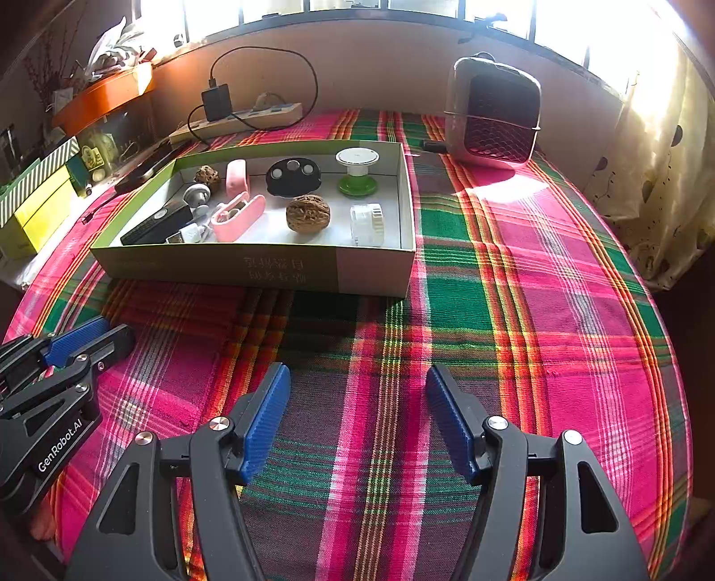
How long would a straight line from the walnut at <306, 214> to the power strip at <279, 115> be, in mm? 312 millimetres
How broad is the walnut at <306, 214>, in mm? 29 millimetres
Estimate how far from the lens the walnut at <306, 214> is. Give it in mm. 170 millimetres
